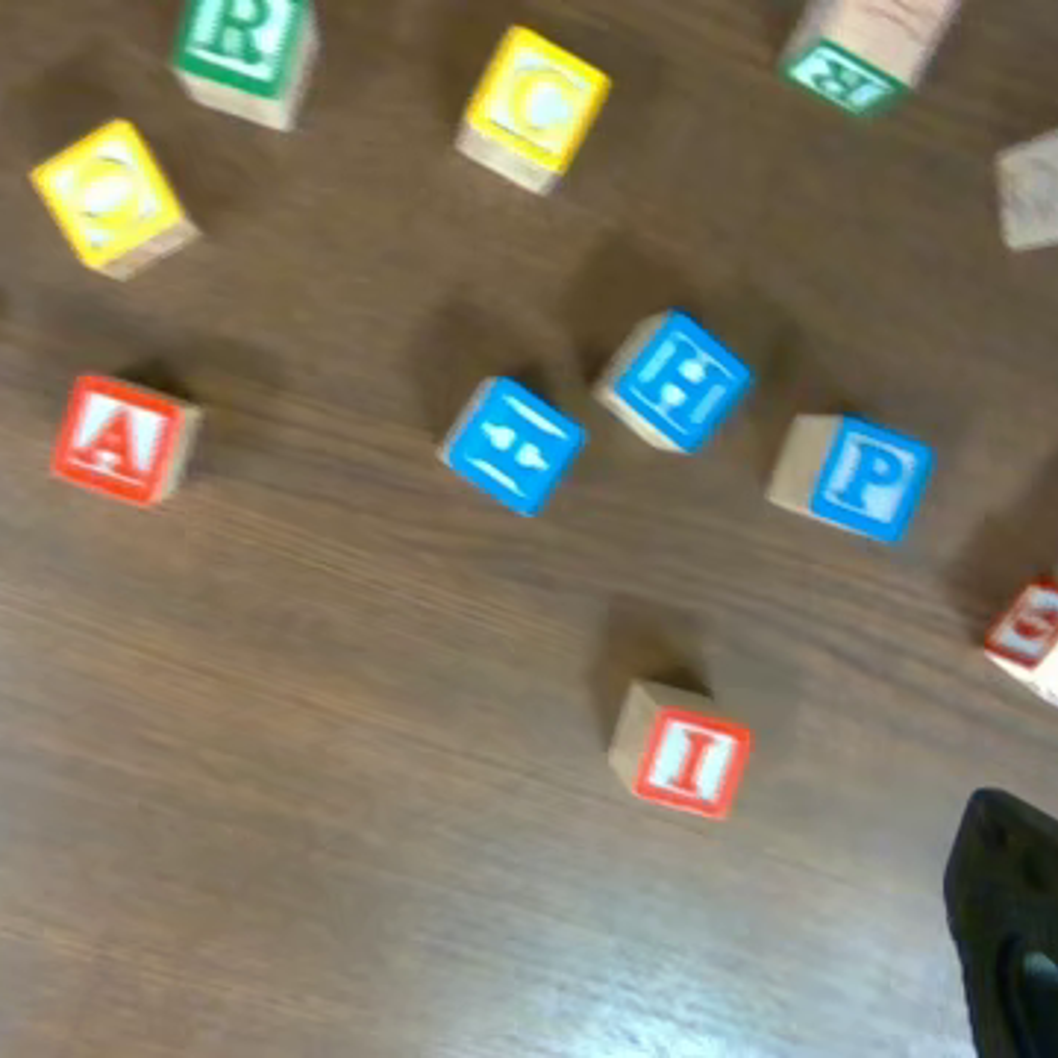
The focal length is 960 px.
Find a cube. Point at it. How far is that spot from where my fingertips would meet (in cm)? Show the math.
Where the fingertips would meet: at (411, 868), depth ≈ 9.5 cm
Cube: at (671, 386), depth ≈ 27.5 cm
Ahead = object depth − fingertip depth = 27.5 − 9.5 = 18.0 cm
Right of the fingertips ≈ 7.3 cm
Down from the fingertips ≈ -7.5 cm
Straight-line distance = √(ahead² + right² + down²) = √(18.0² + 7.3² + (-7.5)²) = 20.8 cm
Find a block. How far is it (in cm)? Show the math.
Position in the image: (542, 92)
Opposite edges: (479, 84), (583, 138)
Apparent size = √((583 − 479)² + (138 − 84)²) = 117 px
Physical size ≈ 3.2 cm
Distance = focal length × physical size ÷ apparent size = 960 × 3.2 ÷ 117 = 26.3 cm
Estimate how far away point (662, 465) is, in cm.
30.9
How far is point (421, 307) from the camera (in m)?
0.299
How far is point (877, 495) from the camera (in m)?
0.282
